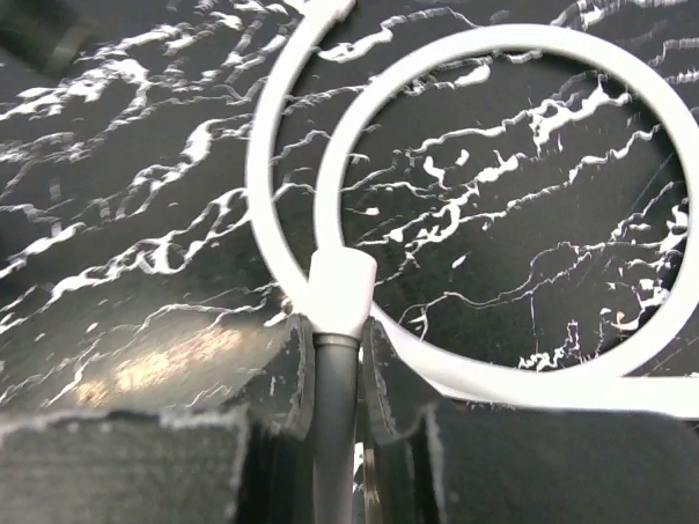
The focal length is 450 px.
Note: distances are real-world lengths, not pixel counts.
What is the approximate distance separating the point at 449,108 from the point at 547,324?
150 mm

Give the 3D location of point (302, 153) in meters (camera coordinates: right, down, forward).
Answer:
(-0.030, -0.069, 0.289)

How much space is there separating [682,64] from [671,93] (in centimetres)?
4.2

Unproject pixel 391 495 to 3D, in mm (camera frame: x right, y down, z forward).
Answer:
(5, 29, 55)

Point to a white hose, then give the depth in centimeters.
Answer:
(497, 39), 30.3 centimeters

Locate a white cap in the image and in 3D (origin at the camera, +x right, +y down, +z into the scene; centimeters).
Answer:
(340, 289), at (-0.3, 0.9, 14.0)

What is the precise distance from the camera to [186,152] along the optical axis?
291 mm

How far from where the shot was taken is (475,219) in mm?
272

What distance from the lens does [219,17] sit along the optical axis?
0.33 meters

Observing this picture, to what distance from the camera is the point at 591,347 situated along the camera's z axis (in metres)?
0.25

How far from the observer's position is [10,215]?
28.0cm

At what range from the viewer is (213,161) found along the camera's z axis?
289mm

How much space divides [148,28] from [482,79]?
9.38 inches

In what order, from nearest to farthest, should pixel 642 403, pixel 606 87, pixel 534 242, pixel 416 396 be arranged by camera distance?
1. pixel 416 396
2. pixel 642 403
3. pixel 534 242
4. pixel 606 87

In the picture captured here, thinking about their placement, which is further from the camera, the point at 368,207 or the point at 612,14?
the point at 612,14

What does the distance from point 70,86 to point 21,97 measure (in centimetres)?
3.3

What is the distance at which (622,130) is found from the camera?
289 millimetres

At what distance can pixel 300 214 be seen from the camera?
0.28 metres

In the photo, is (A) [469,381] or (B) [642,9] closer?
(A) [469,381]
